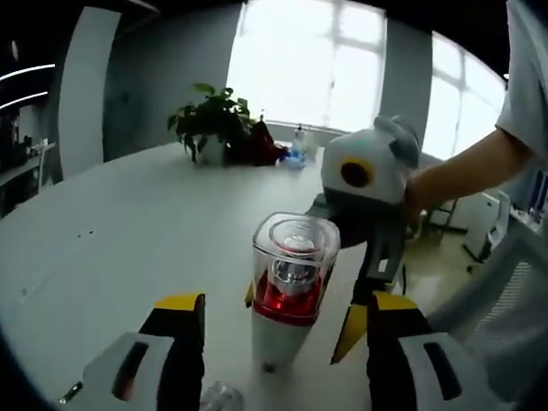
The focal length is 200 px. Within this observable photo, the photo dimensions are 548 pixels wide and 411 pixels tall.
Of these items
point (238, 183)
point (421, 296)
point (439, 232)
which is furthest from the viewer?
point (439, 232)

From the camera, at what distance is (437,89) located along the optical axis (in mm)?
1539

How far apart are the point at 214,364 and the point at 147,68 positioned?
333.6cm

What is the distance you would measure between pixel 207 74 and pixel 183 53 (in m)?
0.565

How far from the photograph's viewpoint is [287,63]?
1.865 meters

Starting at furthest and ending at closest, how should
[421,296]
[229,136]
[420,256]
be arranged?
1. [420,256]
2. [421,296]
3. [229,136]

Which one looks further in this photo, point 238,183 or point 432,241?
point 432,241

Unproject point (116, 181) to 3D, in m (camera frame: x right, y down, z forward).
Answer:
(-0.569, -0.084, 0.555)

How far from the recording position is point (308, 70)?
6.120 feet

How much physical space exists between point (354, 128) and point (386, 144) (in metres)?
2.263

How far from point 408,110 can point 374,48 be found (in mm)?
848

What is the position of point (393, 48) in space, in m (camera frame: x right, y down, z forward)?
(1.357, -1.841, 1.482)

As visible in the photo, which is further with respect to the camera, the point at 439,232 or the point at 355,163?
the point at 439,232

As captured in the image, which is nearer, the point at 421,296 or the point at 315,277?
the point at 315,277

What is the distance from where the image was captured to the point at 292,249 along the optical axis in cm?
8.5

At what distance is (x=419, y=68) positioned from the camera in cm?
149.6

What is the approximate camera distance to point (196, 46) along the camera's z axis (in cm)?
183.2

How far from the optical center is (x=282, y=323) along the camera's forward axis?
9.3cm

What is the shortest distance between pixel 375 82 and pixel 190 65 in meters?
2.270

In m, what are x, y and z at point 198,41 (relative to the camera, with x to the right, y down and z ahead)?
(-1.021, -2.100, 1.797)

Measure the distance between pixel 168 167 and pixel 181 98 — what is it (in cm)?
200.0

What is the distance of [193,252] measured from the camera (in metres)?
0.312

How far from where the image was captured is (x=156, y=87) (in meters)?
2.077
